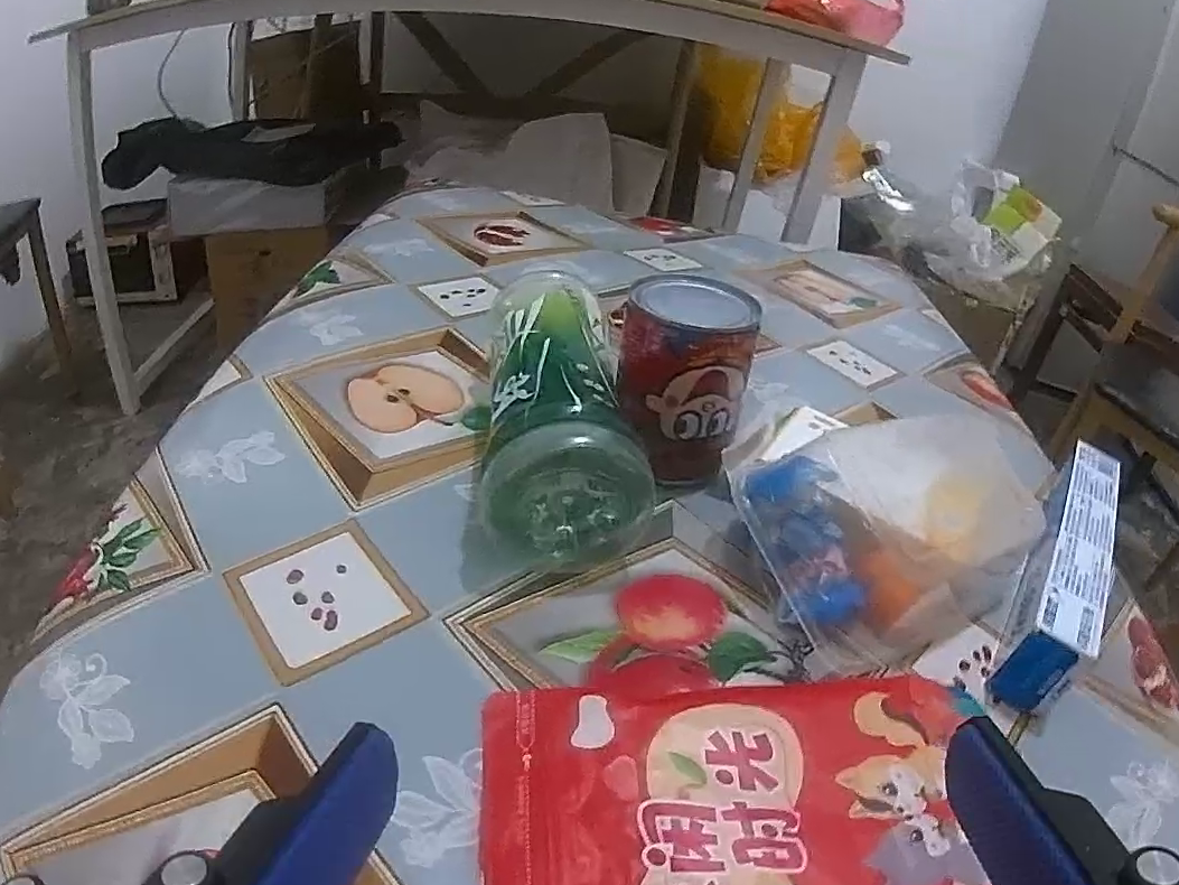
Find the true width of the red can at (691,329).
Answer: 2.3in.
